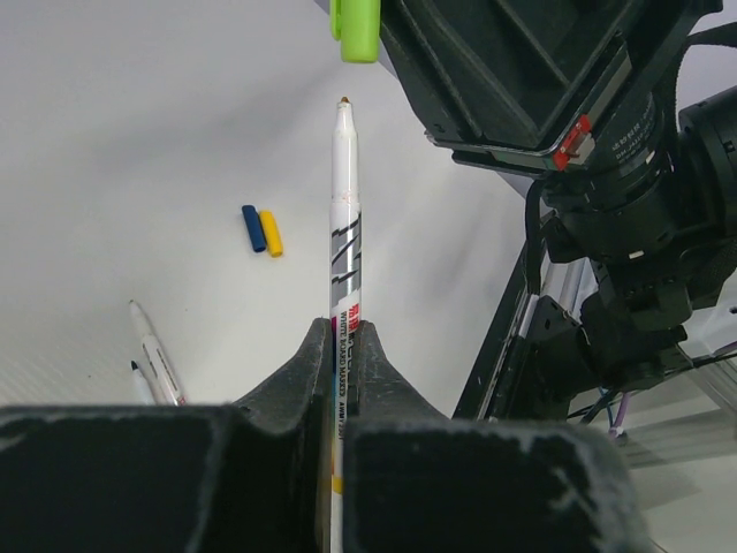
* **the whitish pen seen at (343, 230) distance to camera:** 13.4 cm
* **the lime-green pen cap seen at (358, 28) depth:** 12.4 cm
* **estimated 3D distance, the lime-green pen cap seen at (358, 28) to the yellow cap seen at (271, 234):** 27.5 cm
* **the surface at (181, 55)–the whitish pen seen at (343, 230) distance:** 40.8 cm
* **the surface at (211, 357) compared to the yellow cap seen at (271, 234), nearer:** the surface at (211, 357)
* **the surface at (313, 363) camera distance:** 10.5 cm
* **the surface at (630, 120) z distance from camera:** 17.1 cm
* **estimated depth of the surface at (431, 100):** 16.3 cm
